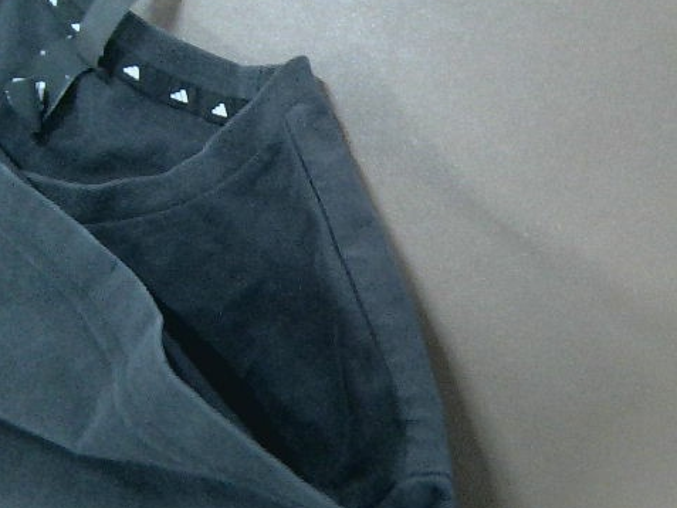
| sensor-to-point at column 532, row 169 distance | 8in |
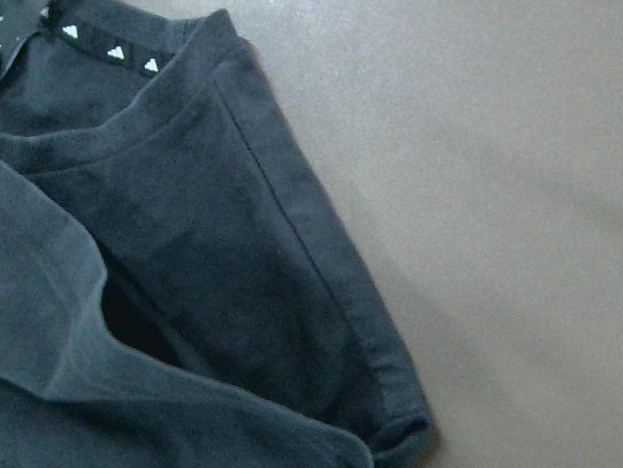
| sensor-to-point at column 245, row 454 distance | 7in |
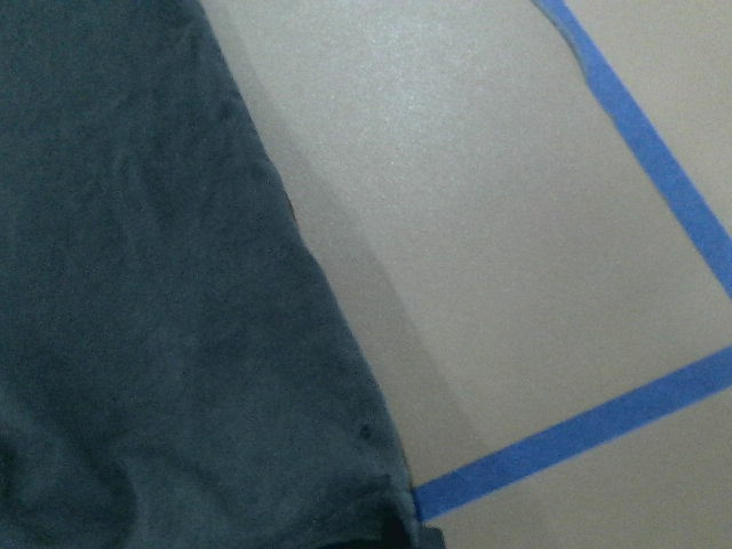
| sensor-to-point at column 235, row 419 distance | 7in |
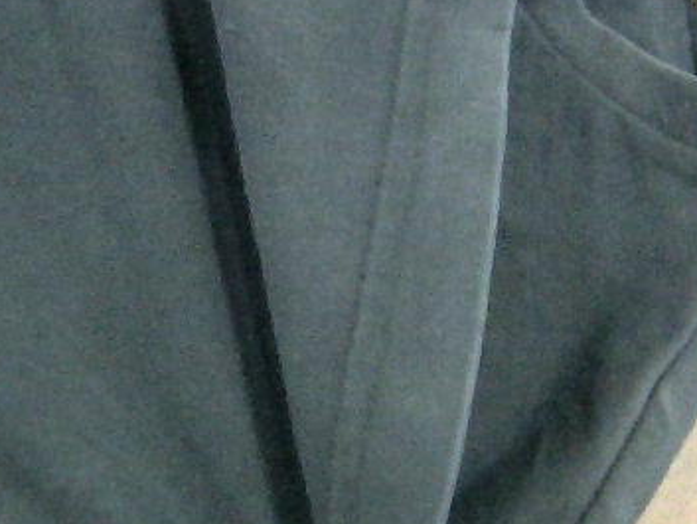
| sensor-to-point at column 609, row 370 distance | 8in |
